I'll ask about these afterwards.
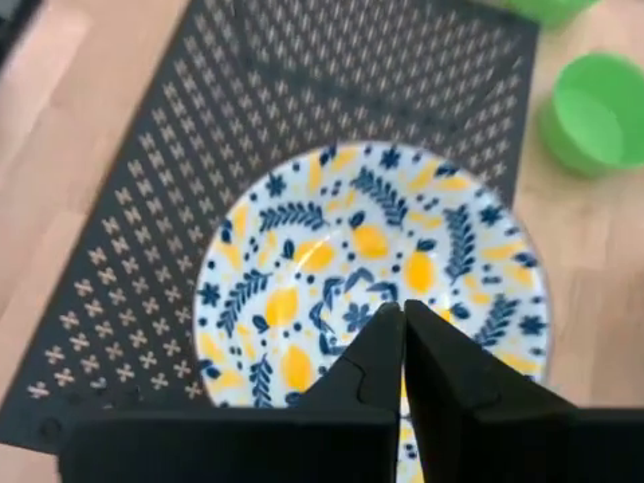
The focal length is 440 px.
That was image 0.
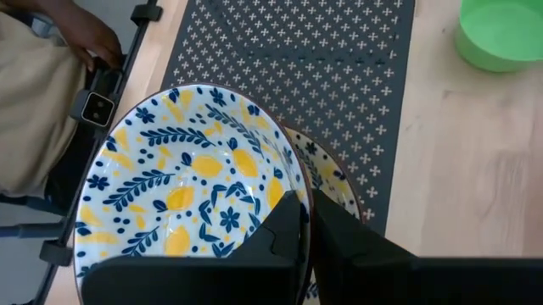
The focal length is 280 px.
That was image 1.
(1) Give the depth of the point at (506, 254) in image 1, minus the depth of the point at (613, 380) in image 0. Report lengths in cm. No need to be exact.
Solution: -8 centimetres
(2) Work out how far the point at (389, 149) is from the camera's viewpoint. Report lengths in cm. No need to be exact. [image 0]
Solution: 17 centimetres
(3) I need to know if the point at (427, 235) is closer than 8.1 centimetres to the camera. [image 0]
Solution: no
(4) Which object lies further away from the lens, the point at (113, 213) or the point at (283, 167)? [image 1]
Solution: the point at (113, 213)
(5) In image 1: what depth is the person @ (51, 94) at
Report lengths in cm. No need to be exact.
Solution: 64 centimetres
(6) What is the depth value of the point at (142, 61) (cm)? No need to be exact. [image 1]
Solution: 46 centimetres
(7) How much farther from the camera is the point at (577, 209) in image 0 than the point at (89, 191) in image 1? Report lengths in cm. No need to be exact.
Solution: 27 centimetres
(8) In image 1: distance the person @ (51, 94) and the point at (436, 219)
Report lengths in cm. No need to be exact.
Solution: 81 centimetres
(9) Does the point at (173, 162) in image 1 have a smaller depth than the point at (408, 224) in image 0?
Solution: yes
